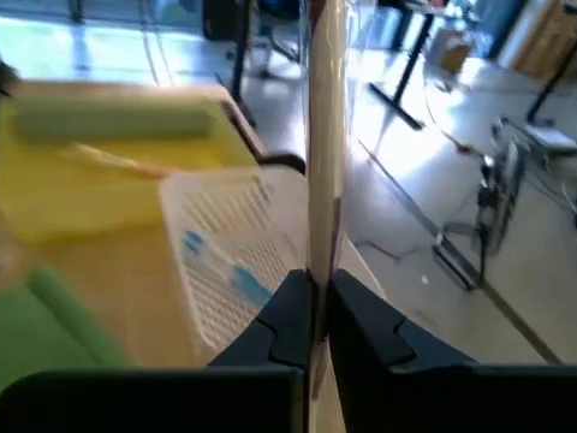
What's the z-distance of the spot at pixel (567, 107) from the camera (metres)? A rough figure will do. Around 3.7 meters.
How far away from the viewer does the spot at pixel (396, 199) sit (metres)? A rough figure will do. 2.1 meters.
How much more depth does the spot at pixel (450, 49) have than the spot at pixel (159, 353) (metres)? A rough figure will do. 3.5 meters, approximately.
The spot at pixel (275, 274) or the spot at pixel (227, 55), which one's closer? That would be the spot at pixel (275, 274).
If you measured straight from the spot at pixel (227, 55) to the spot at pixel (159, 353) with a ruler, what would you get (metres)? A rough figure will do. Approximately 3.1 meters.
What's the straight distance from the spot at pixel (567, 107) over to the spot at pixel (396, 199) (metres)? A rough figure will do. Close to 2.8 meters.
